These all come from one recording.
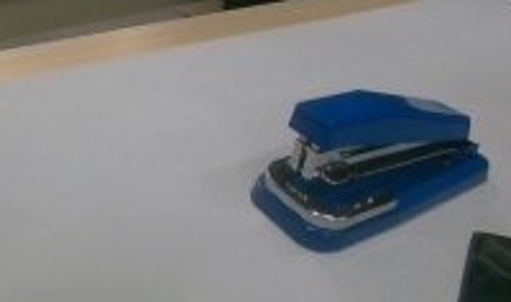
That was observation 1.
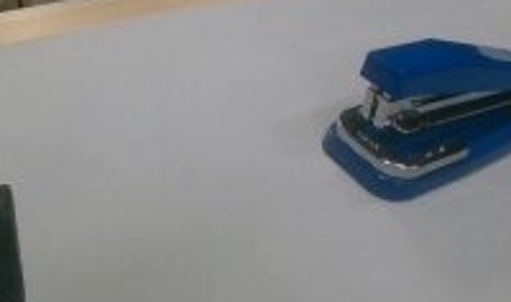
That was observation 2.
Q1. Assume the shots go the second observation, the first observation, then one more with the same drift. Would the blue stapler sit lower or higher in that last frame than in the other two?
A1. lower

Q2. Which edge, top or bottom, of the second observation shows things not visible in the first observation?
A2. bottom

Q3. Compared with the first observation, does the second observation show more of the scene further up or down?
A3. down

